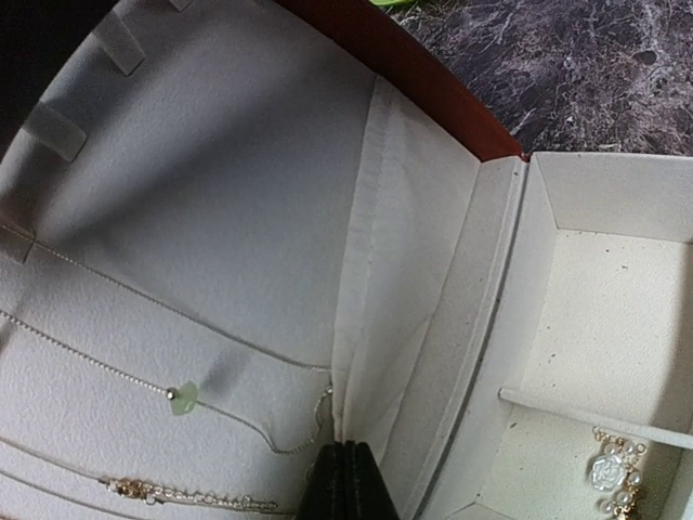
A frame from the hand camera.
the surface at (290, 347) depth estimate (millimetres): 96
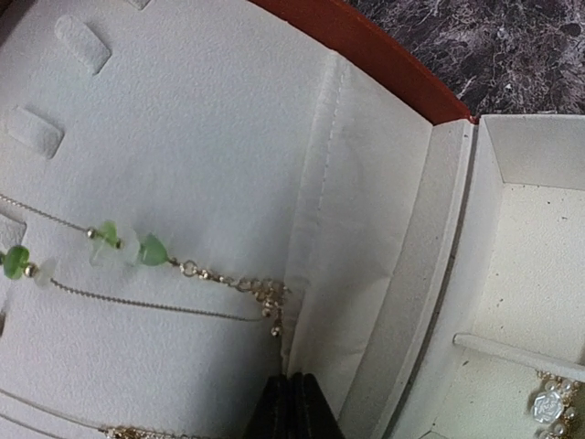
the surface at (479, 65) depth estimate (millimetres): 171
